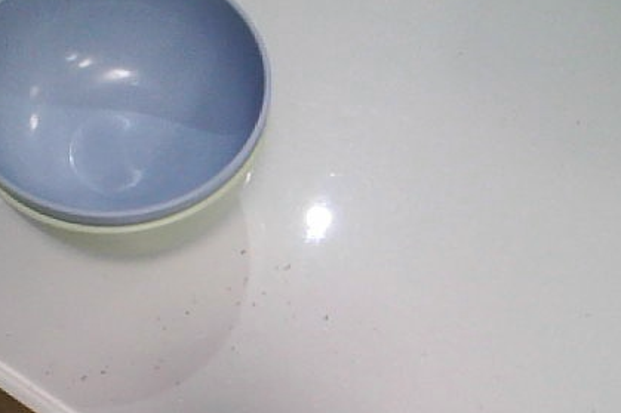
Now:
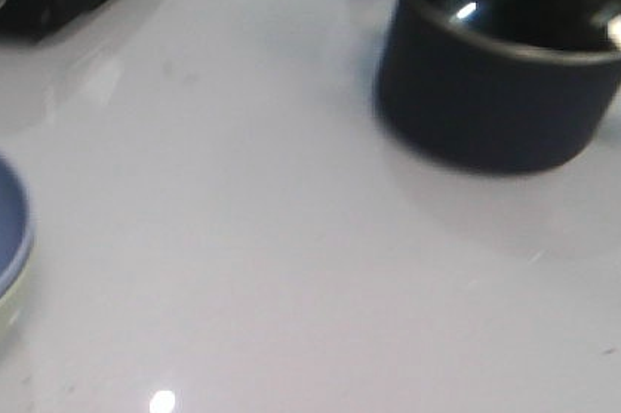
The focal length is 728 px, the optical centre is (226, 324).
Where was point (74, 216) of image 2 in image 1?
[299, 68]
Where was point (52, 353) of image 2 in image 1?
[269, 225]
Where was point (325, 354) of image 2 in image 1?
[564, 260]
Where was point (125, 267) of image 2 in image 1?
[349, 133]
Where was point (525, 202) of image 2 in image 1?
out of view
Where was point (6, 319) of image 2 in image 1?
[234, 193]
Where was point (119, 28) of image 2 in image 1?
out of view
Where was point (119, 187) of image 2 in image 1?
[350, 34]
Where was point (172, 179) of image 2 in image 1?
[410, 28]
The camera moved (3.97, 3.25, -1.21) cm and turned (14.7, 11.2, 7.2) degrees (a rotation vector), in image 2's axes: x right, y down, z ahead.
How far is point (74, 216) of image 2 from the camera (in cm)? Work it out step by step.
Match in image 1: (299, 68)
Lens distortion: small
Without the rotation = (299, 68) rotated by (-14.7, -11.2, -7.2) degrees = (136, 266)
Parallax in x = 136 - 74 = 62 px
Pixels from centre = 136 - 226 = -90 px
Depth = (focal length * move right - pixels from centre * move ahead) / parallax = (728 * 3.97 - (-90) * (-1.21)) / 62 = (2890.16 - 108.9) / 62 = 2781.26 / 62 = 44.9 cm
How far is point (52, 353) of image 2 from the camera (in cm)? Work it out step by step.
Match in image 1: (269, 225)
Lens distortion: small
Without the rotation = (269, 225) rotated by (-14.7, -11.2, -7.2) degrees = (125, 417)
Parallax in x = 125 - 52 = 73 px
Pixels from centre = 125 - 226 = -101 px
Depth = (focal length * move right - pixels from centre * move ahead) / parallax = (728 * 3.97 - (-101) * (-1.21)) / 73 = (2890.16 - 122.21) / 73 = 2767.95 / 73 = 37.9 cm
